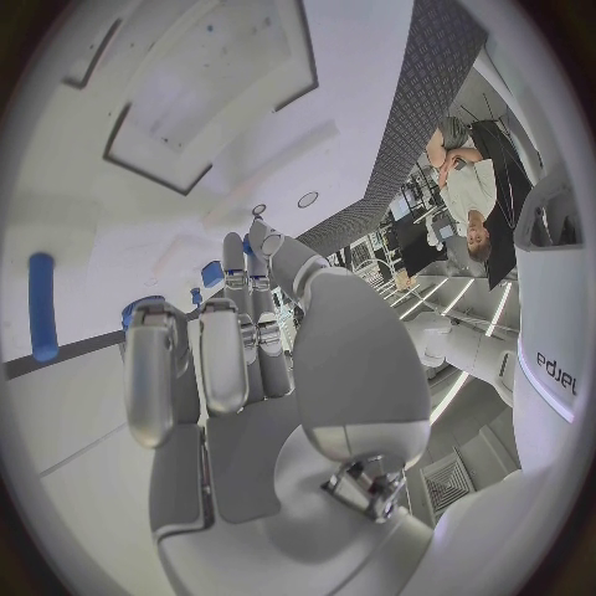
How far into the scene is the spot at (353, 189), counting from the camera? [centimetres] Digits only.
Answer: 18.0
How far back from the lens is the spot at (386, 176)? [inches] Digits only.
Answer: 7.5
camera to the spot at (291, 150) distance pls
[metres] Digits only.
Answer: 0.088
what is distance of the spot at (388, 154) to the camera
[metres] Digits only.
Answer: 0.140
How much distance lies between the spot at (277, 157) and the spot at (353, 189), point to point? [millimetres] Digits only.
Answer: 128
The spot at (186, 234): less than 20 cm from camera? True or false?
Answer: True
